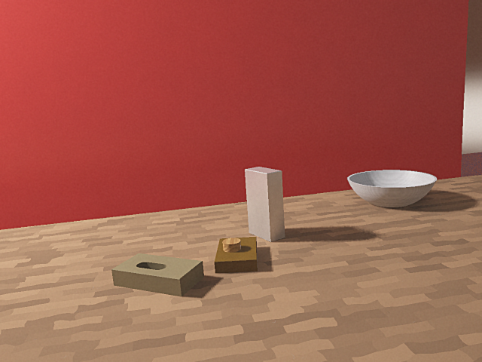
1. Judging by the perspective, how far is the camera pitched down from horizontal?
Approx. 12°.
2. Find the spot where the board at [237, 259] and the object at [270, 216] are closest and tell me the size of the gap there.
Approx. 2.2cm.
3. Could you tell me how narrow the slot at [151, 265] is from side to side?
Approx. 1.5cm.
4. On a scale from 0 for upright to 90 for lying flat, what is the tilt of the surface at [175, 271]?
Approx. 90°.
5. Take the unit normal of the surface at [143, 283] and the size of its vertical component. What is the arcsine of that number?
Approx. 0°.
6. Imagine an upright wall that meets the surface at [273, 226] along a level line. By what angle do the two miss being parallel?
Approx. 0°.
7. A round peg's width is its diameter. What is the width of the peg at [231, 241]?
Approx. 2.1cm.
